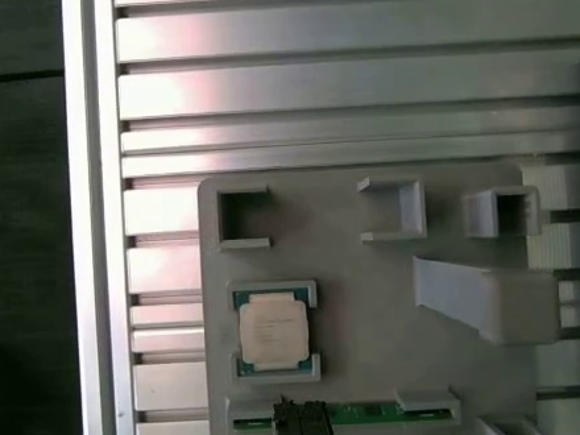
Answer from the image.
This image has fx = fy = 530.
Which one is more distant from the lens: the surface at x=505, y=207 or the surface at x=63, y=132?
My answer is the surface at x=63, y=132.

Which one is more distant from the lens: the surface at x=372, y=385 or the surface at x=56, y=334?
My answer is the surface at x=56, y=334.

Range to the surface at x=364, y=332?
The depth is 350 millimeters.

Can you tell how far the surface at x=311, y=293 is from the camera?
It's roughly 337 millimeters from the lens.

